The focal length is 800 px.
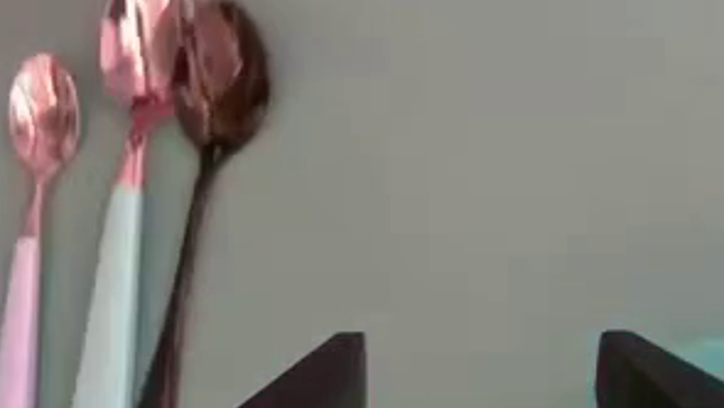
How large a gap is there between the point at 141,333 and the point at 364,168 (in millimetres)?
99

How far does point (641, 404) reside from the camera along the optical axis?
0.09m

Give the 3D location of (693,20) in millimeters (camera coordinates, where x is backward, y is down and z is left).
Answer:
(-263, -61, -111)

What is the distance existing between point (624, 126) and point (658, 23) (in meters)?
0.04

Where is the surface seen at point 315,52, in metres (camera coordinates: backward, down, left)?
(-0.297, -0.055, 0.016)

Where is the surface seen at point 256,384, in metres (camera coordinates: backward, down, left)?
(-0.274, 0.062, 0.036)

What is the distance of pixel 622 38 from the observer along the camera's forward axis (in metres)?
0.27

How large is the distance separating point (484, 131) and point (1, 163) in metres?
0.19

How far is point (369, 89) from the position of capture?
28.8 cm

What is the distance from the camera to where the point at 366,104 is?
287 millimetres

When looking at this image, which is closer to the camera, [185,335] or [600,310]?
[600,310]

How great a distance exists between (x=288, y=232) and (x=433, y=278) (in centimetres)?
5.4

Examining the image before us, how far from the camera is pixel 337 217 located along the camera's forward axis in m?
0.28

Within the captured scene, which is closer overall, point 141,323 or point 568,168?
point 568,168

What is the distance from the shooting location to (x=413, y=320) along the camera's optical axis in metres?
0.27

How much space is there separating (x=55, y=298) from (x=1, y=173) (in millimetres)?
56

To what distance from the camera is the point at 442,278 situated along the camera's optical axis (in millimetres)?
266

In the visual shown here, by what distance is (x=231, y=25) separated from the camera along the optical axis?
289 mm

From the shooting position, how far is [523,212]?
0.26 meters

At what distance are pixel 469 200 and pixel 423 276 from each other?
0.099 feet
